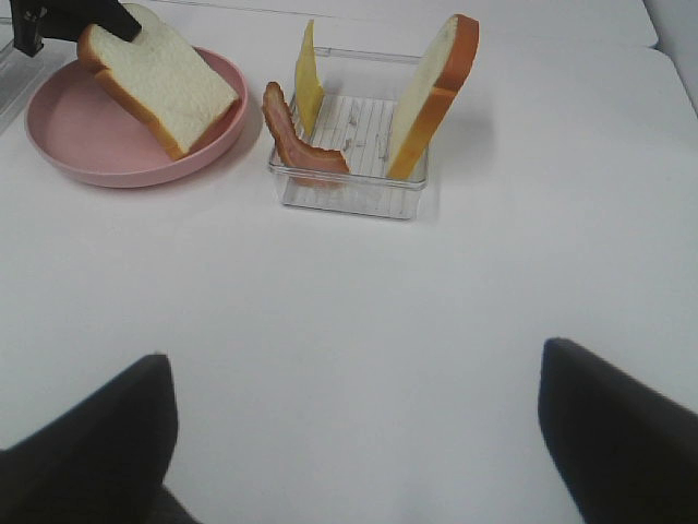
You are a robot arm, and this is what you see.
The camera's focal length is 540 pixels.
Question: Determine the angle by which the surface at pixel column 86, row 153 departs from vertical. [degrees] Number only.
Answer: 89

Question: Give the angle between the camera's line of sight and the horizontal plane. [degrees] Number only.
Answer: 52

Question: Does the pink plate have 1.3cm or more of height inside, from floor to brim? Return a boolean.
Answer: true

